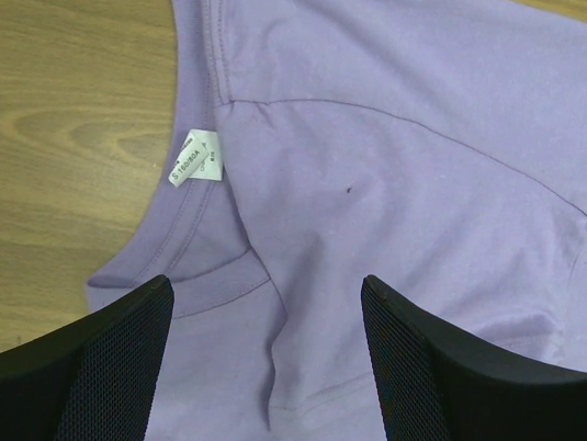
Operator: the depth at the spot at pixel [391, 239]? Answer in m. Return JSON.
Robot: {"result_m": 0.241}
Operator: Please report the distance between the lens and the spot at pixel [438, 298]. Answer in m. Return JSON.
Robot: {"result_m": 0.247}
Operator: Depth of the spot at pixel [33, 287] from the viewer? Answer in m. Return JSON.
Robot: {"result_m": 0.210}
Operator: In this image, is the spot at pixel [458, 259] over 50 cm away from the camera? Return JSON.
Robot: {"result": false}
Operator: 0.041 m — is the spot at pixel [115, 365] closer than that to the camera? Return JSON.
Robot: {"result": false}
